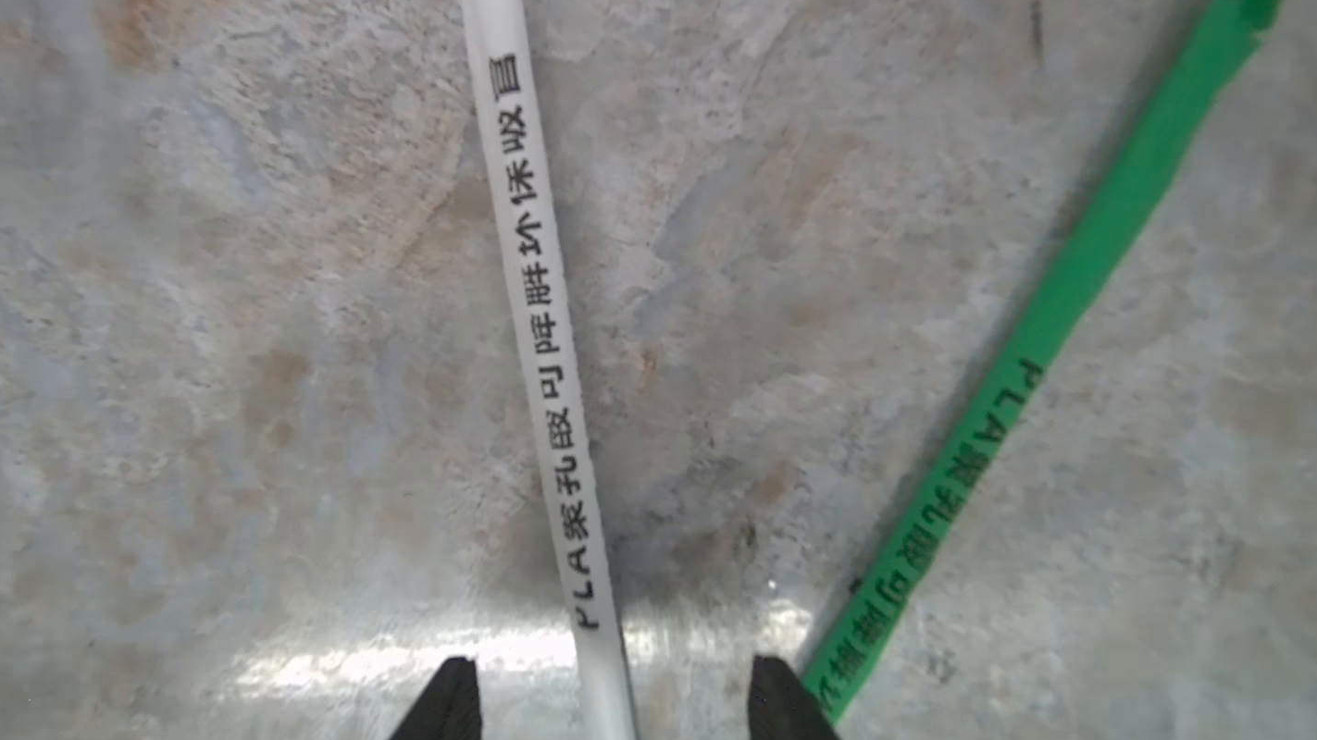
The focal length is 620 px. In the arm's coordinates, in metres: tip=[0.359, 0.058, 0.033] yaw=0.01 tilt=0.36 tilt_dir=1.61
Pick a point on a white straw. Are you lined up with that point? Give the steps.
White straw: at (517, 166)
Where the gripper would land: (631, 618)
Error right in the image ~ -0.018 m
Error up in the image ~ 0.075 m
Image right, in the arm's axes = (cos(yaw), sin(yaw)) = (cos(0.01), sin(0.01)) = (1.000, 0.010)
Image up, in the arm's axes = (-sin(yaw), cos(yaw)) = (-0.010, 1.000)
Move = error right * image right + error up * image up = -0.018 * (1.000, 0.010) + 0.075 * (-0.010, 1.000) = (-0.019, 0.075) m
Goal = tip + move = (0.359, 0.058) + (-0.019, 0.075) = (0.340, 0.133) m
Distance to move = sqrt((-0.019)**2 + 0.075**2) = 0.077 m
Lined up (within 0.02 m)? 0.077 >= 0.02, so no
